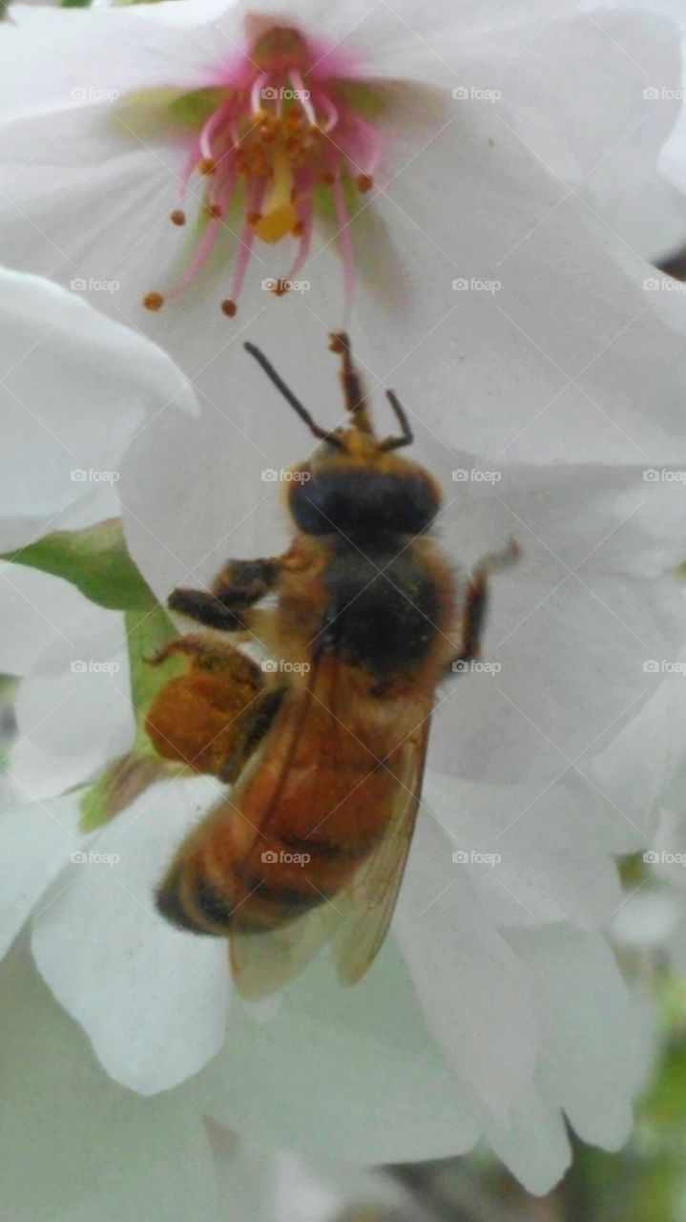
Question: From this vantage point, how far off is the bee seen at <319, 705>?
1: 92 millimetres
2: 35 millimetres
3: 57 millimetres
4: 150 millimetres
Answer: 3: 57 millimetres

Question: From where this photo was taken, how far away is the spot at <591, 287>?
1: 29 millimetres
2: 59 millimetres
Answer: 2: 59 millimetres

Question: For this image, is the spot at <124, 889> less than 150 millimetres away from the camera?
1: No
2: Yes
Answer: 2: Yes

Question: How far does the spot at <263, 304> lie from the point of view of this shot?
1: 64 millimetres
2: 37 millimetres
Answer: 1: 64 millimetres

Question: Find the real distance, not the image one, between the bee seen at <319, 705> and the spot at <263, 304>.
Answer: 13 millimetres.

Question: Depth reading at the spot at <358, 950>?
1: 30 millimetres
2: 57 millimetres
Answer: 2: 57 millimetres

